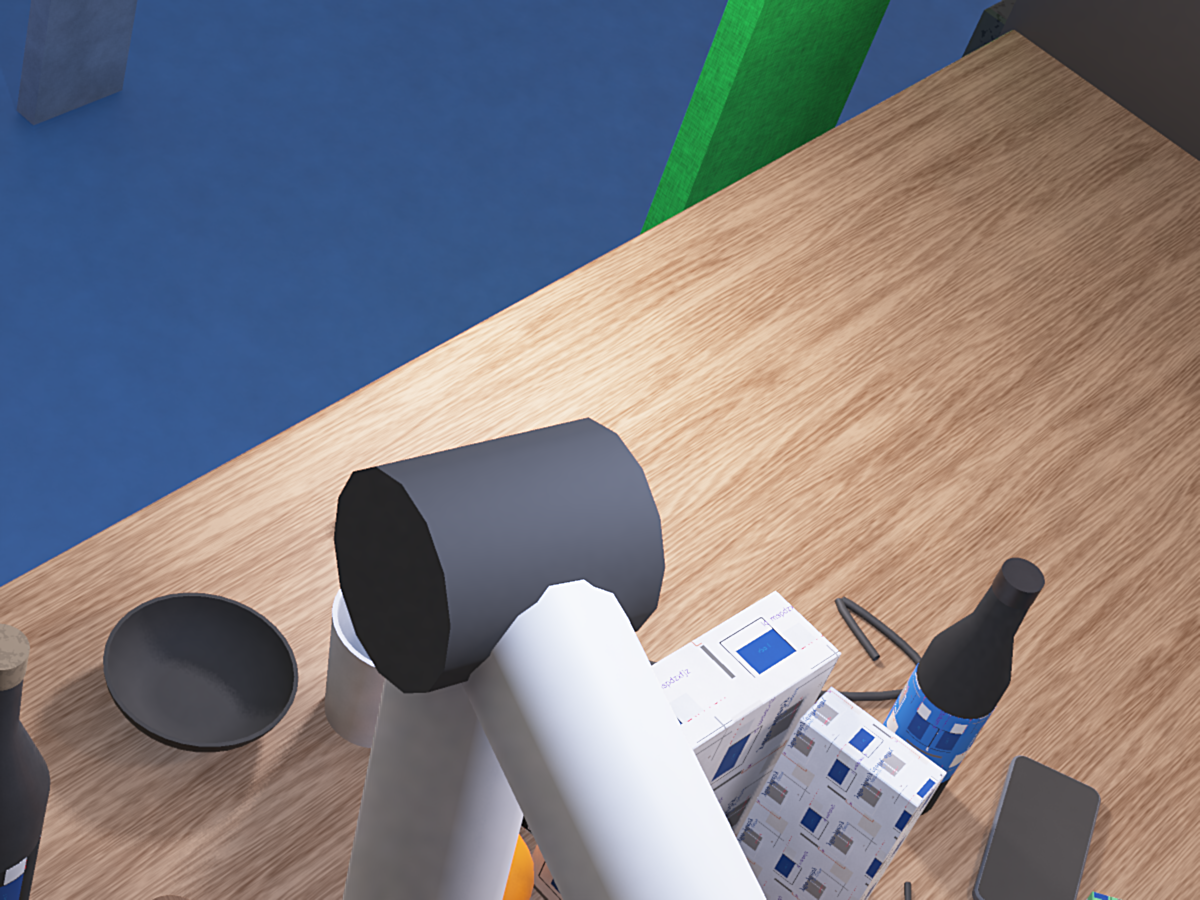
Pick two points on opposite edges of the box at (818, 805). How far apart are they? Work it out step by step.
Actual span ≈ 9.3 cm
Endpoints: (770, 775), (895, 853)
Apparent span = √((895 - 770)² + (853 - 775)²) = 147 px
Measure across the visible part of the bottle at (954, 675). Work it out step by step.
Actual span ≈ 5.8 cm
Endpoints: (923, 656), (997, 702)
Apparent span = √((997 - 923)² + (702 - 656)²) = 87 px
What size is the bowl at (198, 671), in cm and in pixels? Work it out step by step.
Actual span ≈ 12.9 cm
Endpoints: (103, 656), (297, 688)
Apparent span = √((297 - 103)² + (688 - 656)²) = 197 px
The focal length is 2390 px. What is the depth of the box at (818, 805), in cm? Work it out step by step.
Distance from the camera = focal length × actual span / apparent span = 2390 × 9.3 / 147 = 151.2 cm
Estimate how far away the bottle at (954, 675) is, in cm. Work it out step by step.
Distance from the camera = focal length × actual span / apparent span = 2390 × 5.8 / 87 = 159.3 cm
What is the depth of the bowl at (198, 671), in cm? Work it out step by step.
Distance from the camera = focal length × actual span / apparent span = 2390 × 12.9 / 197 = 156.5 cm
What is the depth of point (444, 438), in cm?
183.0
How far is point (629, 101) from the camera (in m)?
3.759
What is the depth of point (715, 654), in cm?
148.3
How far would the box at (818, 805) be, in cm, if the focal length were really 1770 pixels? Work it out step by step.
Distance from the camera = focal length × actual span / apparent span = 1770 × 9.3 / 147 = 112.0 cm
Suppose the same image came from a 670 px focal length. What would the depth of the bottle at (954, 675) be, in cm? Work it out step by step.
Distance from the camera = focal length × actual span / apparent span = 670 × 5.8 / 87 = 44.7 cm
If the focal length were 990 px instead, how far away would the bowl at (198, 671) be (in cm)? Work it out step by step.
Distance from the camera = focal length × actual span / apparent span = 990 × 12.9 / 197 = 64.8 cm
